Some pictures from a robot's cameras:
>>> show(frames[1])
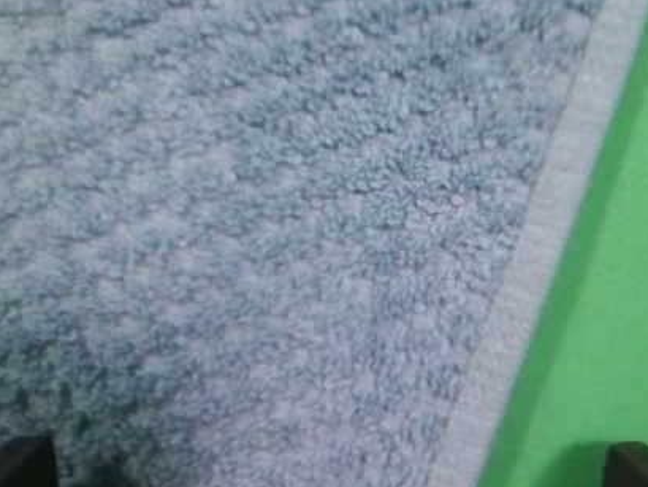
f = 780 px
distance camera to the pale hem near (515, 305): 0.126 m.
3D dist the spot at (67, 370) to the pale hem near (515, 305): 0.076 m.
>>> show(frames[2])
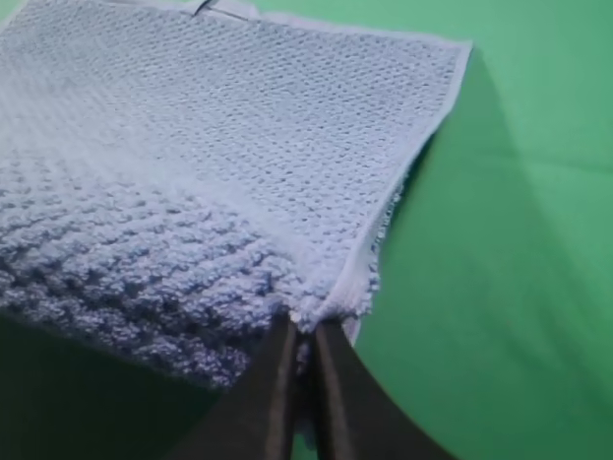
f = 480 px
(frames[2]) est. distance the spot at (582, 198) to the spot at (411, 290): 0.129 m.
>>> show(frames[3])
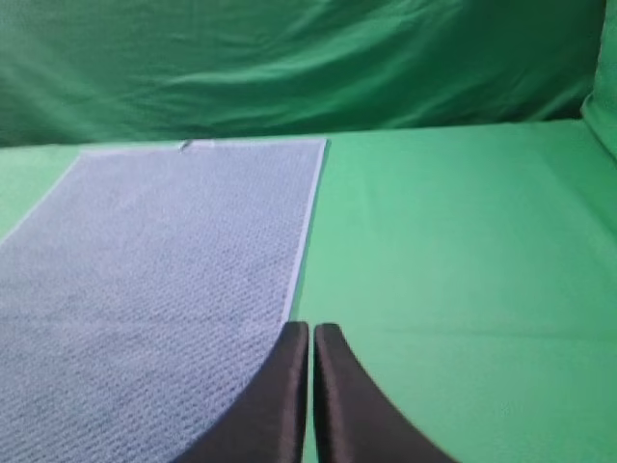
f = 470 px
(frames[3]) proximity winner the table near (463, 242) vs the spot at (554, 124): The table near (463, 242).
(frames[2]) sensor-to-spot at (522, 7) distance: 0.377 m.
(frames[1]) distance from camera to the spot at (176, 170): 0.130 m.
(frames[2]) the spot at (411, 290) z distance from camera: 0.321 m.
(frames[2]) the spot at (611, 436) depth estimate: 0.280 m.
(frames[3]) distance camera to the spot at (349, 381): 0.087 m.
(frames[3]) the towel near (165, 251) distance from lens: 0.543 m.
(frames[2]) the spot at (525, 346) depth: 0.301 m.
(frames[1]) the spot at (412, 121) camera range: 0.128 m.
